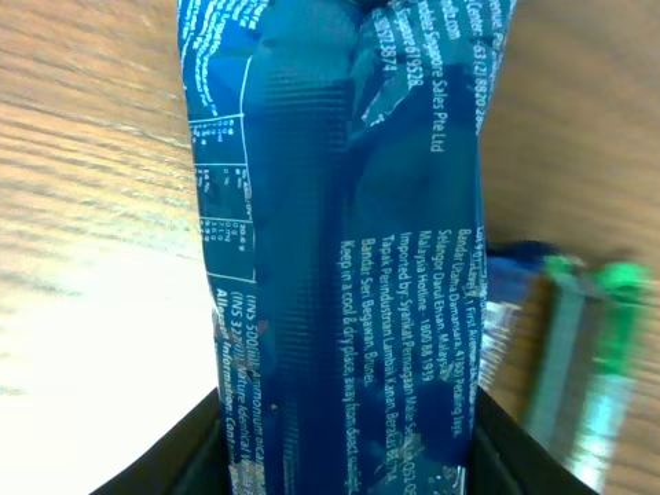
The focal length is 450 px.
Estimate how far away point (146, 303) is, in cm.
14.3
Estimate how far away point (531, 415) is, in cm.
16.5
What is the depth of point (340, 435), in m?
0.063
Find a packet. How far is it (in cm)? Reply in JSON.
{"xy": [338, 87], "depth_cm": 5.7}
